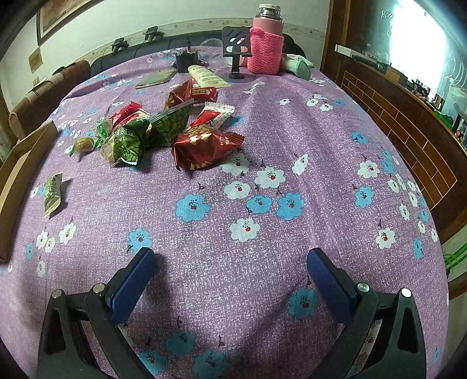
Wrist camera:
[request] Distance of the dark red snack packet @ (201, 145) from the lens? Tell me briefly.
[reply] The dark red snack packet @ (201, 145) appears at a camera distance of 0.139 m.
